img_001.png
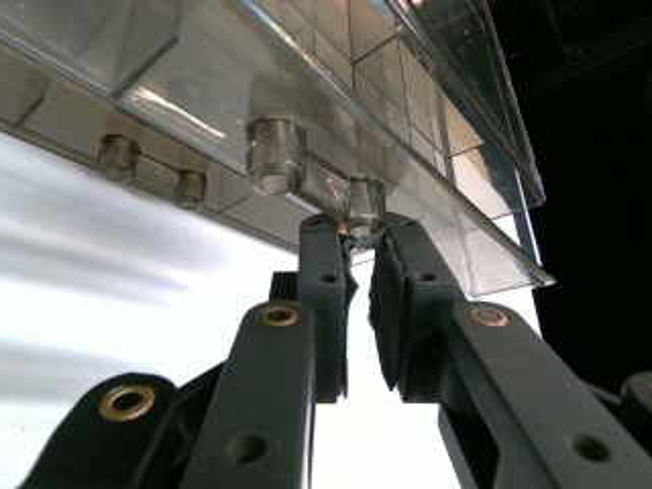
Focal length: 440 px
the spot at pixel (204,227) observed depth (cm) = 17.0
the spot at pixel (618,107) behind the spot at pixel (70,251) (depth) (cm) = 94.8
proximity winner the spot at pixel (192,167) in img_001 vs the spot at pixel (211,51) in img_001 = spot at pixel (211,51) in img_001
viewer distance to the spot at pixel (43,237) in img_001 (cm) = 12.5
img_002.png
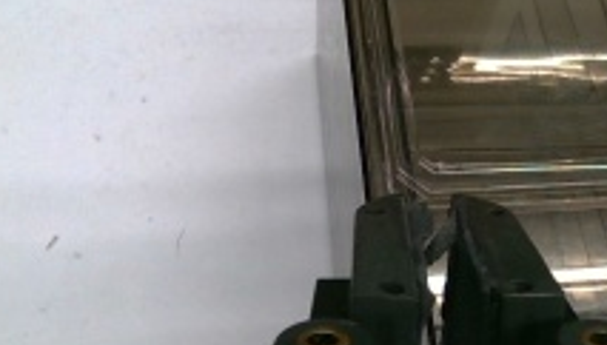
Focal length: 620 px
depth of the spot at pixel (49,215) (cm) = 22.7
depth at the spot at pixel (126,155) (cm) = 24.0
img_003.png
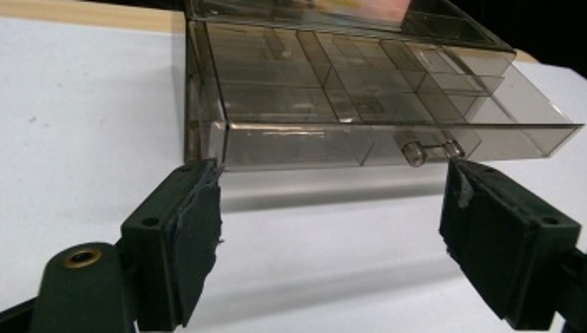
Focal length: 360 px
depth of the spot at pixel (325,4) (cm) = 32.9
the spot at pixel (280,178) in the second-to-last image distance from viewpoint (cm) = 23.4
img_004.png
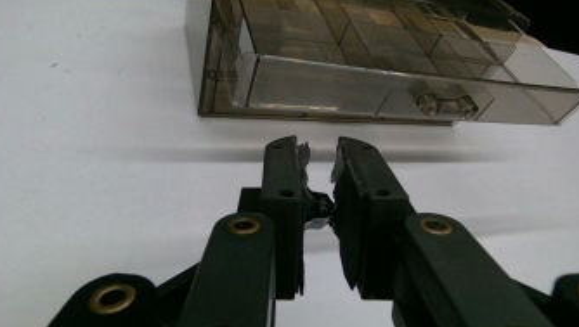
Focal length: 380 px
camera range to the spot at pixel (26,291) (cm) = 16.1
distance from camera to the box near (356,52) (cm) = 25.7
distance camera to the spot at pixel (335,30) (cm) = 24.2
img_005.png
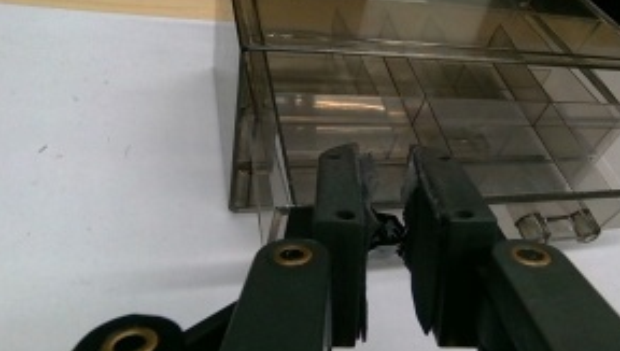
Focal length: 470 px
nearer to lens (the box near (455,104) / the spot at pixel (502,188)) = box near (455,104)
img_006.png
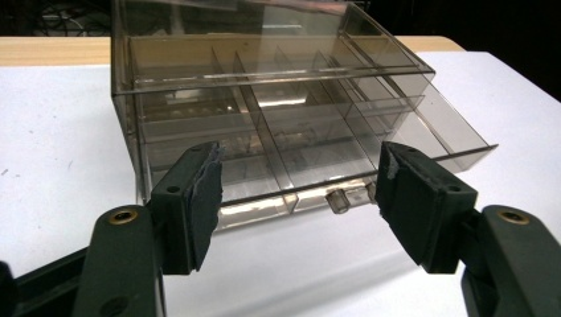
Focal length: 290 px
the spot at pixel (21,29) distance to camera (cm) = 123.7
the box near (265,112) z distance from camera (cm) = 19.8
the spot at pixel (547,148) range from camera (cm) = 37.7
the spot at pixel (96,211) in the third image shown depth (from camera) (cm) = 21.4
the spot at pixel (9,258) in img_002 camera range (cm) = 21.9
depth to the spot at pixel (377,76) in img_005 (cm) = 20.7
